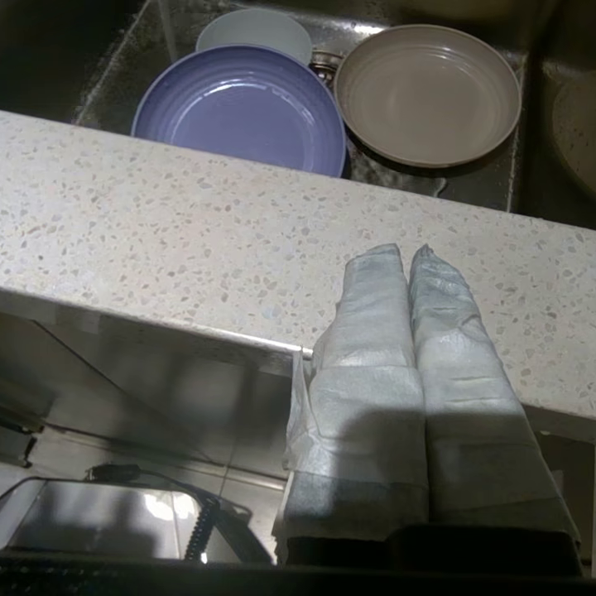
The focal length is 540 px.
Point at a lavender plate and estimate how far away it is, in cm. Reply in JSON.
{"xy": [242, 108], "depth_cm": 51.2}
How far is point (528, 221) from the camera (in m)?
0.274
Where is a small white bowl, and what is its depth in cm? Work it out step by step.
Location: (253, 31)
Edges: (206, 26), (311, 41)
Size in the image = √((311 - 206)² + (41 - 26)²) = 106 px
Real size ≈ 12.0 cm
Distance = focal length × real size / size in the image = 540 × 12.0 / 106 = 61.1 cm
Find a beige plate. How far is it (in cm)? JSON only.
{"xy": [428, 92], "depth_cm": 58.7}
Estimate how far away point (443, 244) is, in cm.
26.6
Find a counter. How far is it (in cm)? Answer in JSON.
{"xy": [67, 215], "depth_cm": 26.4}
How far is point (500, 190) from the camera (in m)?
0.545
